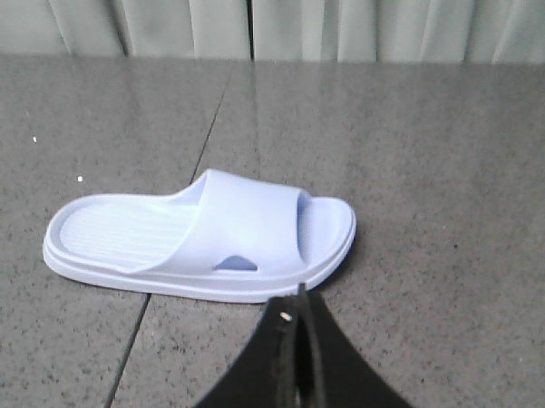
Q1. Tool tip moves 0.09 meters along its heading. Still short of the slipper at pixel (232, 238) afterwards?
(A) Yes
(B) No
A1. A

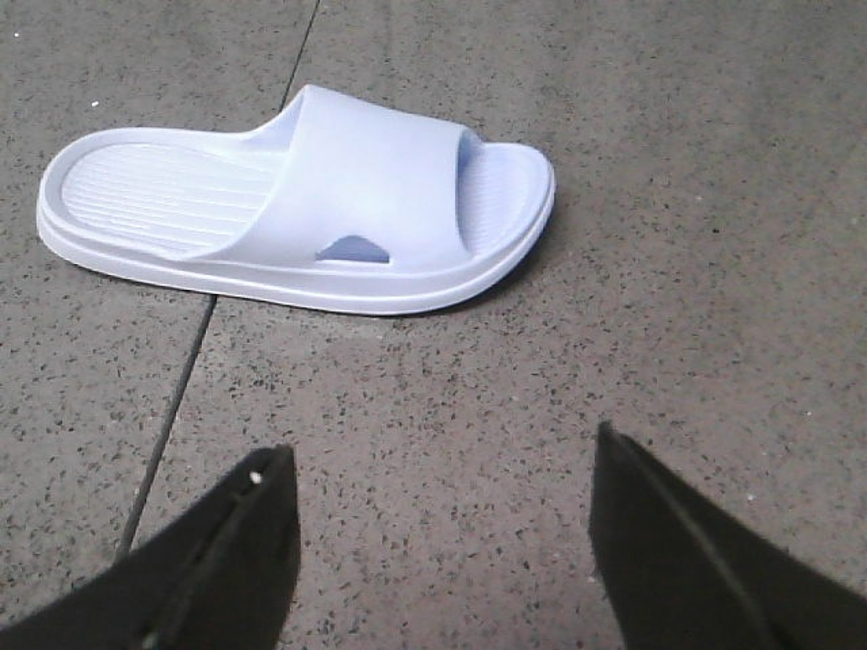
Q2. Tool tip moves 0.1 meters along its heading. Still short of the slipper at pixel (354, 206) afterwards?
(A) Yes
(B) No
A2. A

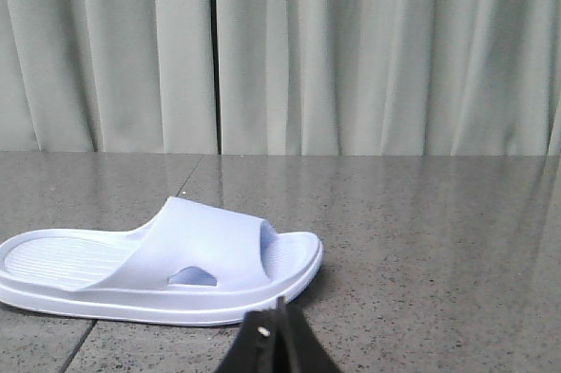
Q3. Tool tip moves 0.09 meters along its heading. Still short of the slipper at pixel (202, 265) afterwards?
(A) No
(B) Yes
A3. B

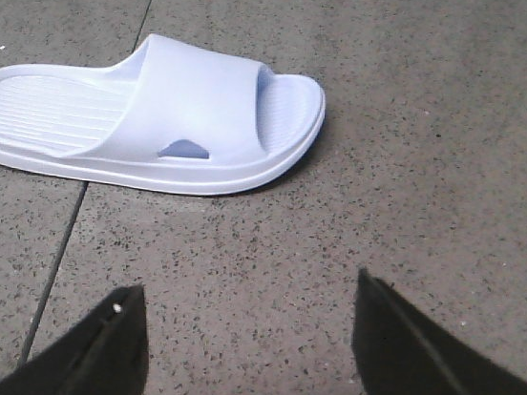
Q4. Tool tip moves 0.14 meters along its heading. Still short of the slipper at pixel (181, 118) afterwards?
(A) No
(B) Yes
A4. B

